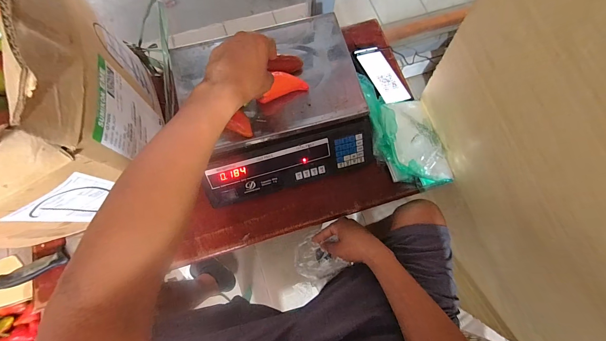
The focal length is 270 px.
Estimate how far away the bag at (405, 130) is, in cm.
55.7
